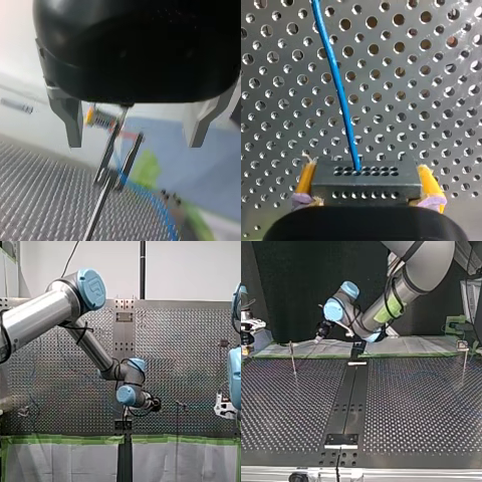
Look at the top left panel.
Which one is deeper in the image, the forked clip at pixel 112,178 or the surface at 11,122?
The surface at 11,122
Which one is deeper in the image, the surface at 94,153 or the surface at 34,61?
The surface at 34,61
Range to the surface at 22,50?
113.2 centimetres
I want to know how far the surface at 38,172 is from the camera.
56.2 centimetres
